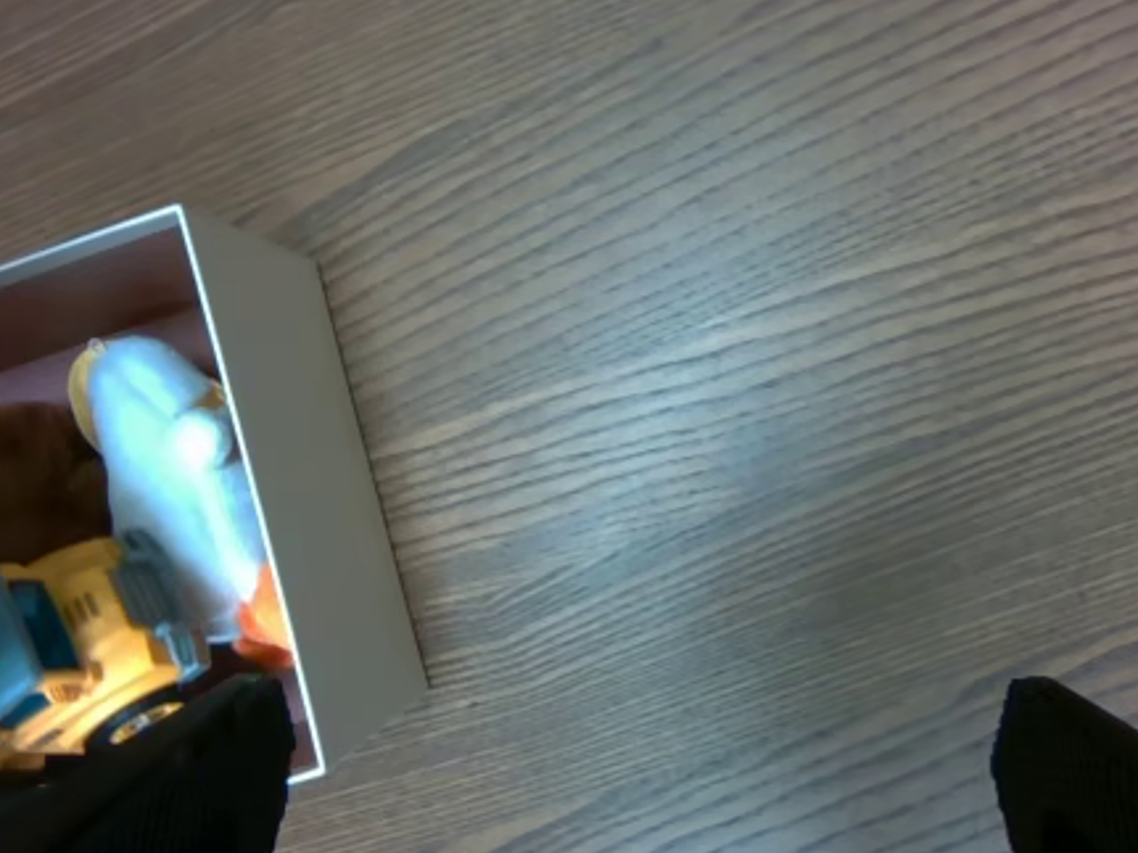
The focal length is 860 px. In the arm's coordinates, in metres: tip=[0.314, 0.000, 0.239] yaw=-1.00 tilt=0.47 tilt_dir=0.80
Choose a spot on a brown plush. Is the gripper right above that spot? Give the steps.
Brown plush: pixel (11, 460)
Spot straight below the gripper: (703, 521)
Offset right in the image ≈ -0.258 m
Offset up in the image ≈ 0.023 m
Image right, in the arm's axes = (cos(yaw), sin(yaw)) = (cos(-1.00), sin(-1.00)) = (0.540, -0.841)
Image up, in the arm's axes = (-sin(yaw), cos(yaw)) = (0.841, 0.540)
Move = offset right × image right + offset up × image up = -0.258 × (0.540, -0.841) + 0.023 × (0.841, 0.540) = (-0.120, 0.229) m
Goal = tip + move = (0.314, 0.000) + (-0.120, 0.229) = (0.194, 0.229) m
Length of the move = √((-0.120)² + 0.229²) = 0.259 m
Lined up (within 0.02 m)? 0.259 ≥ 0.02, so no
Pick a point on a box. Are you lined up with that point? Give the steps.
Box: pixel (170, 275)
Spot straight below the gripper: (703, 521)
Offset right in the image ≈ -0.208 m
Offset up in the image ≈ 0.096 m
Image right, in the arm's axes = (cos(yaw), sin(yaw)) = (cos(-1.00), sin(-1.00)) = (0.540, -0.841)
Image up, in the arm's axes = (-sin(yaw), cos(yaw)) = (0.841, 0.540)
Move = offset right × image right + offset up × image up = -0.208 × (0.540, -0.841) + 0.096 × (0.841, 0.540) = (-0.032, 0.227) m
Goal = tip + move = (0.314, 0.000) + (-0.032, 0.227) = (0.282, 0.227) m
Length of the move = √((-0.032)² + 0.227²) = 0.229 m
Lined up (within 0.02 m)? 0.229 ≥ 0.02, so no
